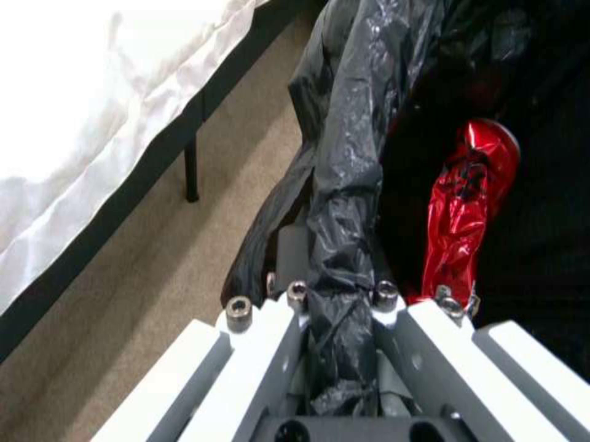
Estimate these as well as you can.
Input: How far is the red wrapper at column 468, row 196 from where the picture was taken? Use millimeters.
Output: 212 millimeters
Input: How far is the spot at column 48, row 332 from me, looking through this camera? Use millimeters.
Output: 511 millimeters
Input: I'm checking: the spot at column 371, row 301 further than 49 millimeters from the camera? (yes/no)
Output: Yes
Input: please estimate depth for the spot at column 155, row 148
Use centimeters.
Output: 42.8 centimeters
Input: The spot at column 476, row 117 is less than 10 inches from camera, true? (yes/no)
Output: Yes
